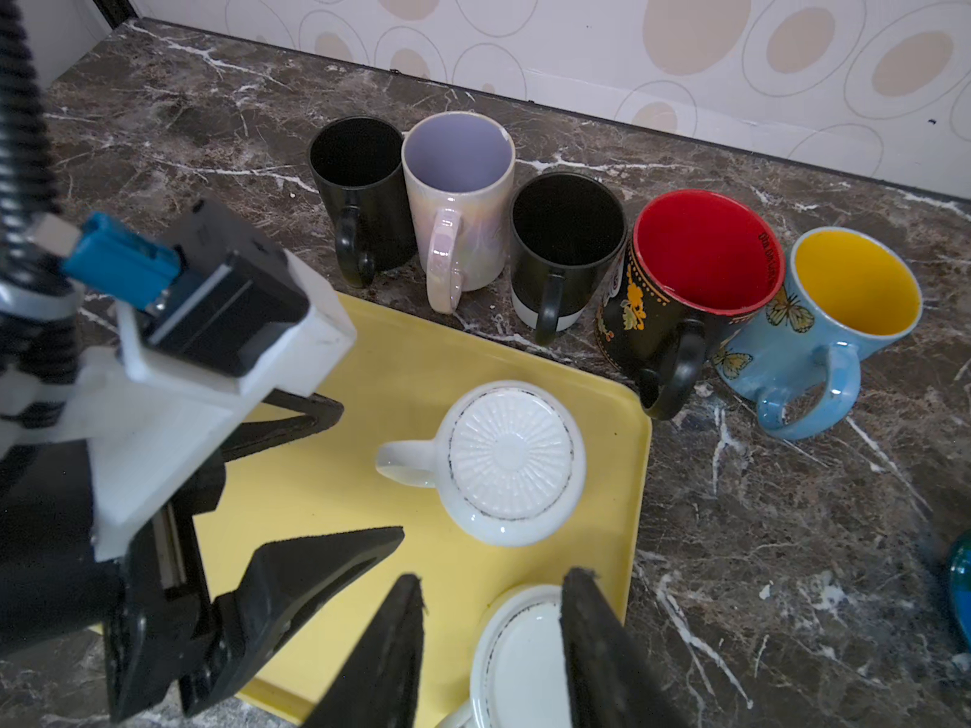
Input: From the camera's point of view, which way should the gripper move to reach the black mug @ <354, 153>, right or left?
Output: left
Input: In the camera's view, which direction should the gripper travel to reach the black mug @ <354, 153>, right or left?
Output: left
